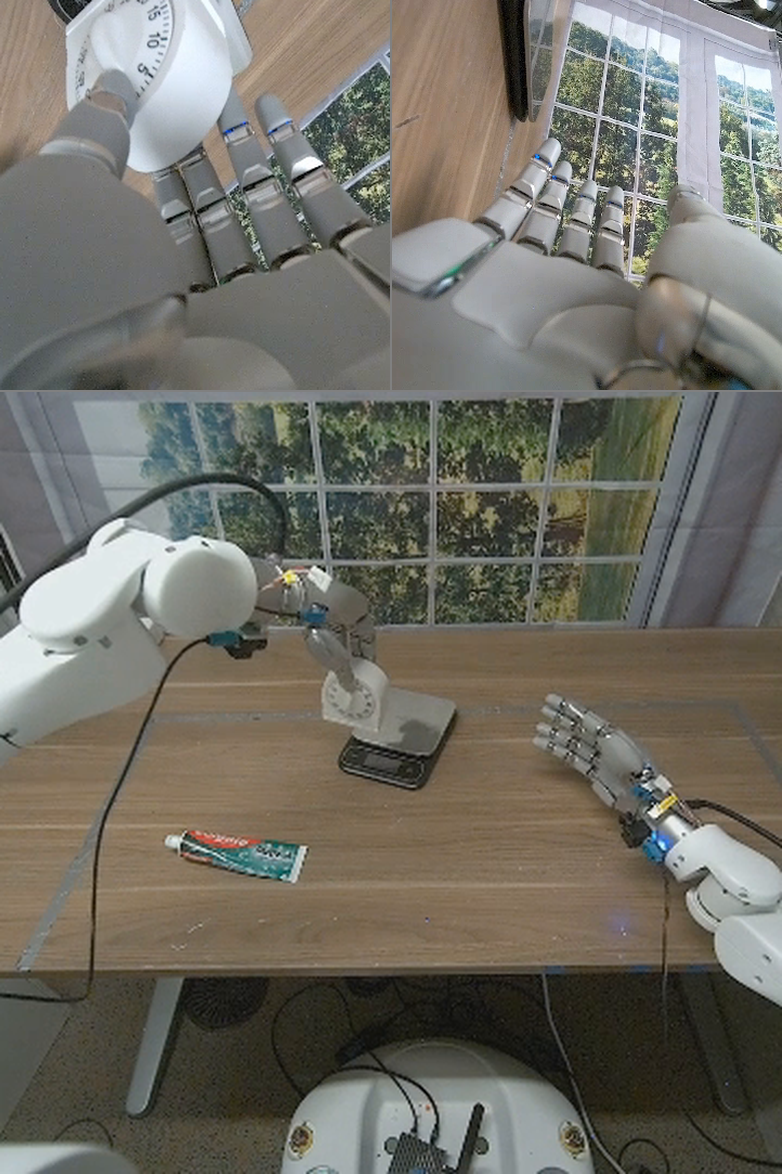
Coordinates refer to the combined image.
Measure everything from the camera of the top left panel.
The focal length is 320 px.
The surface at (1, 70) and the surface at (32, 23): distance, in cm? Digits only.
6.3
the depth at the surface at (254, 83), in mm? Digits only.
481
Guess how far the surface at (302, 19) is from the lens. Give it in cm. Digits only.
41.0
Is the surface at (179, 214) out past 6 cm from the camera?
yep
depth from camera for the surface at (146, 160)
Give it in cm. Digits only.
14.2
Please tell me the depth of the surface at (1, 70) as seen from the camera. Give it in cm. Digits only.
34.9
